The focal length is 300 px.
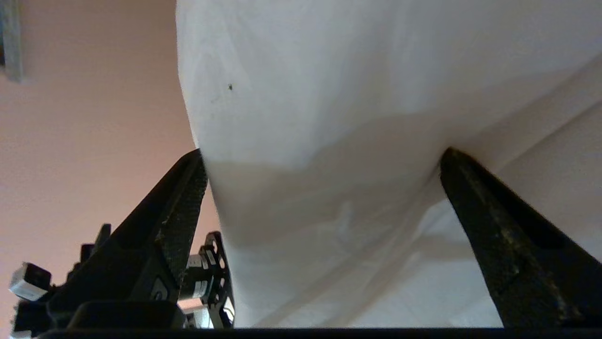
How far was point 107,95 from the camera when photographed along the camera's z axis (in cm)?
61.4
